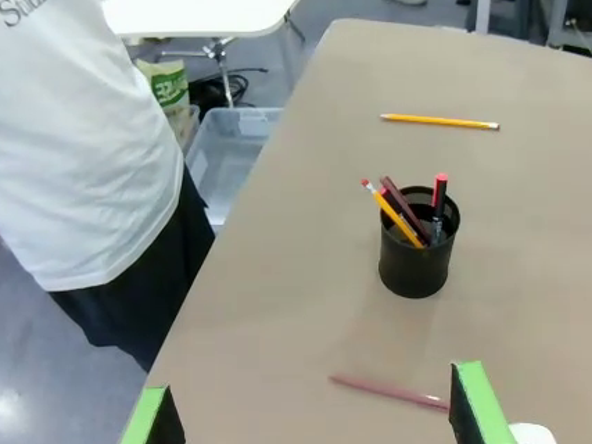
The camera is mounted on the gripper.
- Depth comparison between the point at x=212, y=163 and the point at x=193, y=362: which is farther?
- Between the point at x=193, y=362 and the point at x=212, y=163, the one that lies farther from the camera is the point at x=212, y=163.
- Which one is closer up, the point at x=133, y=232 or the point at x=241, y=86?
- In the comparison between the point at x=133, y=232 and the point at x=241, y=86, the closer to the camera is the point at x=133, y=232.
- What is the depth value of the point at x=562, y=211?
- The point at x=562, y=211 sits 60.5 cm from the camera.
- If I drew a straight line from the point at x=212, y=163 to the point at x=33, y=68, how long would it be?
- Taking depth into account, the point at x=212, y=163 and the point at x=33, y=68 are 156.3 cm apart.
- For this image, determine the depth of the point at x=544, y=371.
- The camera sees the point at x=544, y=371 at a depth of 48.0 cm.
